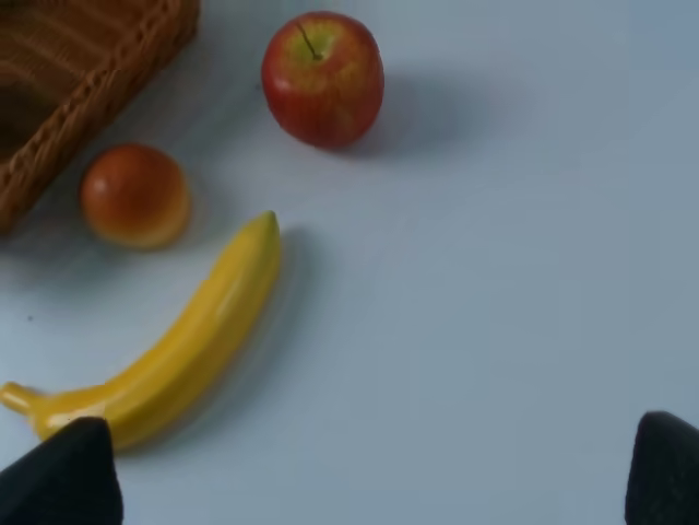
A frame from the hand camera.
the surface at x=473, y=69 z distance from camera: 486 millimetres.
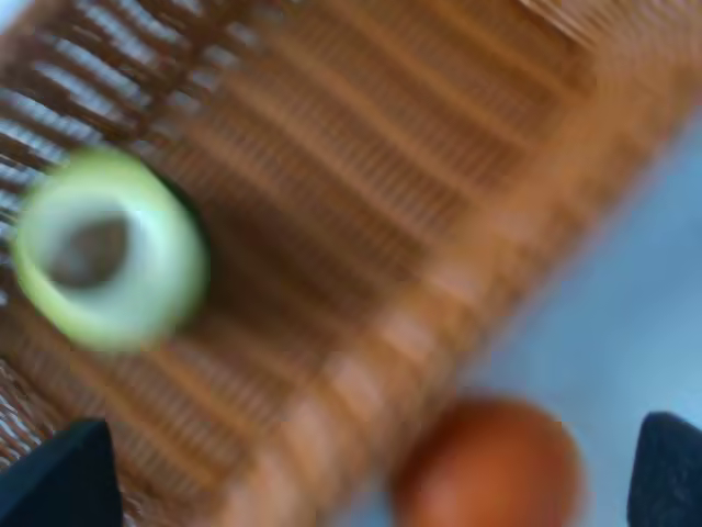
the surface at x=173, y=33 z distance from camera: 278 millimetres.
